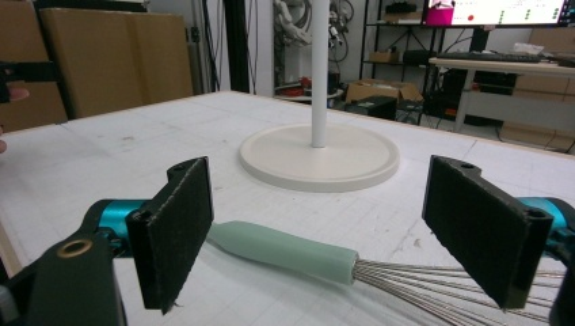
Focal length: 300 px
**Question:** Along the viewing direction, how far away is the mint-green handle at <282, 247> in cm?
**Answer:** 20.2 cm

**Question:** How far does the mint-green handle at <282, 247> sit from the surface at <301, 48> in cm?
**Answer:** 314.4 cm

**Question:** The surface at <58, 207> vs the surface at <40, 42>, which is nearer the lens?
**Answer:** the surface at <58, 207>

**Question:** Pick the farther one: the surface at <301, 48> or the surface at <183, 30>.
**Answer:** the surface at <301, 48>

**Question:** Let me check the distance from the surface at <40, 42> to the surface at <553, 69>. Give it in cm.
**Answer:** 248.0 cm

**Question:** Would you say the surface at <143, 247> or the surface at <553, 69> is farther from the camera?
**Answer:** the surface at <553, 69>

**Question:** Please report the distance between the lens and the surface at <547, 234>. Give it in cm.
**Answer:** 6.4 cm

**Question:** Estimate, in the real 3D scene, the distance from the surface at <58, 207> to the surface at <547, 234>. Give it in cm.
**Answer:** 35.9 cm

